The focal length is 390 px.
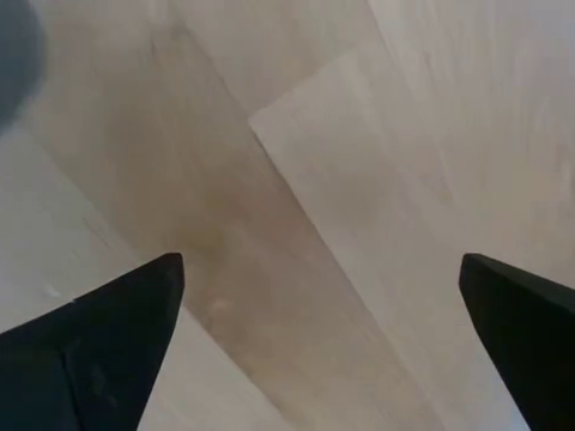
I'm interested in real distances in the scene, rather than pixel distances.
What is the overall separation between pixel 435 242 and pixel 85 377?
0.398 ft

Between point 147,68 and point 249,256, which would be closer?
point 147,68

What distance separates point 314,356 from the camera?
0.472 feet

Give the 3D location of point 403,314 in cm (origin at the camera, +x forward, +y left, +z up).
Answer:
(15.0, -4.5, -3.8)

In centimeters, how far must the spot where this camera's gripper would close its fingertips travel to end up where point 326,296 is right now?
3.1

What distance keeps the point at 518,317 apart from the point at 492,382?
0.381ft

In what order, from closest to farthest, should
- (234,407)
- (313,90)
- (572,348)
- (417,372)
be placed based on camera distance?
(572,348), (313,90), (234,407), (417,372)

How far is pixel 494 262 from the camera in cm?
10.1

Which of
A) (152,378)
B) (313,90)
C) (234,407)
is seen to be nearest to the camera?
(152,378)

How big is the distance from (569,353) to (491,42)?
0.103 metres

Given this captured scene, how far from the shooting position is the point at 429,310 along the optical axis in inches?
6.06

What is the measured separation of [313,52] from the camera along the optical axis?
0.114 meters

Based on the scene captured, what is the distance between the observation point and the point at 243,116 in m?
0.113

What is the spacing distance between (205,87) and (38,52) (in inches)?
1.62

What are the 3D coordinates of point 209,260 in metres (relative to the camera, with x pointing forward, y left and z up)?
(0.122, 0.025, -0.014)

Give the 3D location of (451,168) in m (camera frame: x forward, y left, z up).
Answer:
(0.139, -0.058, 0.017)

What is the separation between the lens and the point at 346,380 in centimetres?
15.1

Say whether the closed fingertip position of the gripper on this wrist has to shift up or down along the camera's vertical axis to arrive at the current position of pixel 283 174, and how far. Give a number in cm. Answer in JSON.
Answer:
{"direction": "up", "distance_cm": 3.1}

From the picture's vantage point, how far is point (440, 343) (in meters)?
0.160

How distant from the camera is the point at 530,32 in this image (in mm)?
133

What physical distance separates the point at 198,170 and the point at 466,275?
8.0cm

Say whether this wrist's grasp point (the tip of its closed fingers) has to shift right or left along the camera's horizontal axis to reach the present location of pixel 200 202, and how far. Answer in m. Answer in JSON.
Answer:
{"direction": "left", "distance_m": 0.035}

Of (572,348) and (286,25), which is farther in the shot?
(286,25)

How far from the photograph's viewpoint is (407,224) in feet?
0.459

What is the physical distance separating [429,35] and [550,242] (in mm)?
102

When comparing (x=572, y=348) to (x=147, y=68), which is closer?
(x=572, y=348)

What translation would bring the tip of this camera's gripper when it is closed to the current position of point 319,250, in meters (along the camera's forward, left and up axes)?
(0.023, -0.002, 0.007)
